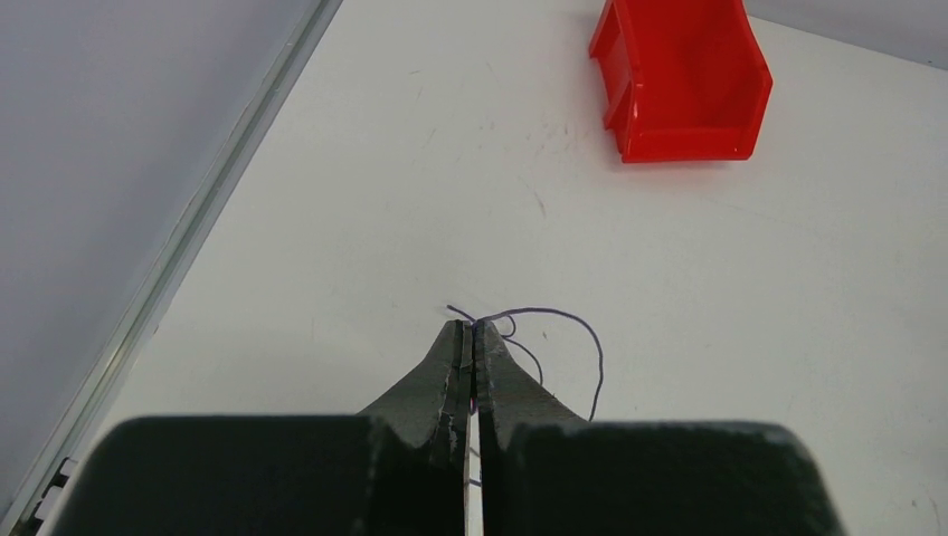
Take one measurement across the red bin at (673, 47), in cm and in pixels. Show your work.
Real size ≈ 13.9 cm
Opposite edges: (605, 81), (770, 77)
Size in the image = sqrt((770 - 605)^2 + (81 - 77)^2) = 165 px
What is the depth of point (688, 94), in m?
0.487
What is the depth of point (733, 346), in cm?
39.4
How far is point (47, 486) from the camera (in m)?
0.339
